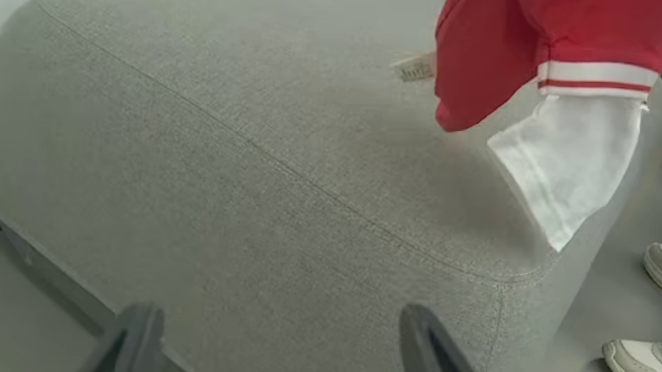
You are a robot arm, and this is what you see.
Q1. What's the distance from my viewpoint to the spot at pixel column 96, row 167?
A1. 0.480 m

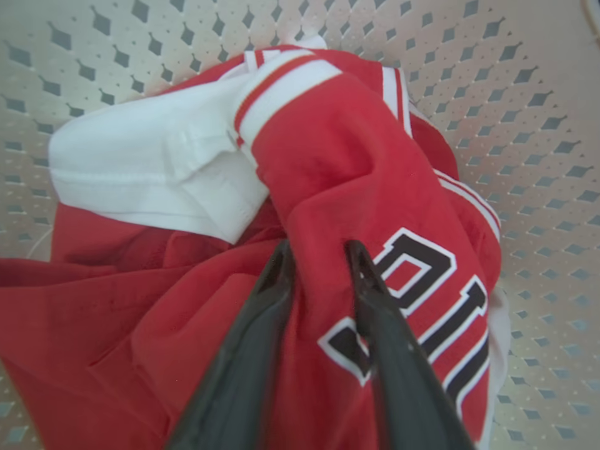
Q2. What's the distance from my viewpoint to the spot at pixel column 592, row 250?
A2. 0.120 m

